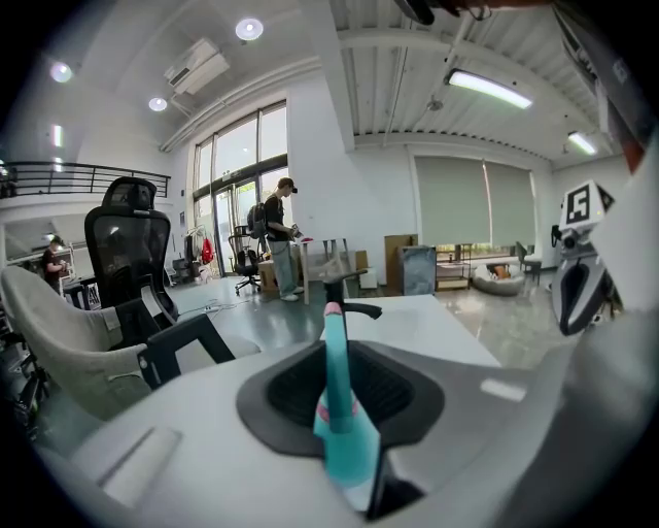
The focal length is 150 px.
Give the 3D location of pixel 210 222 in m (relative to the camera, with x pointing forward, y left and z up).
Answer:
(3.699, 3.532, 1.205)

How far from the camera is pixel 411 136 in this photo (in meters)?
2.234

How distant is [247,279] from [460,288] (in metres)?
4.261

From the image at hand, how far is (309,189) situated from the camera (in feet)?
9.228

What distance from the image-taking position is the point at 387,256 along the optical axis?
2817mm

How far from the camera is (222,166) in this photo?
132.49 inches

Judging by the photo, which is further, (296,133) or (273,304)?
(296,133)

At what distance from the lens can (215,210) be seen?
3.621 metres

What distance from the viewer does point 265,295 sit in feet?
7.586

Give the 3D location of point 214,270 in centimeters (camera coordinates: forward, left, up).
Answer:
(385.0, 343.8, -18.7)

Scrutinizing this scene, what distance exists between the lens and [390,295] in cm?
235.1

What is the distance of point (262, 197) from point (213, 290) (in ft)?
7.651

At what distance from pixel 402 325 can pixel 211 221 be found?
5088mm

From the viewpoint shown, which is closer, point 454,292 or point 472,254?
point 454,292

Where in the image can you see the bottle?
(346, 438)

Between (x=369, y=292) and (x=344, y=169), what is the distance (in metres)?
2.256

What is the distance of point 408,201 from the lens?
2609mm

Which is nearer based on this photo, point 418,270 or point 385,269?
point 418,270
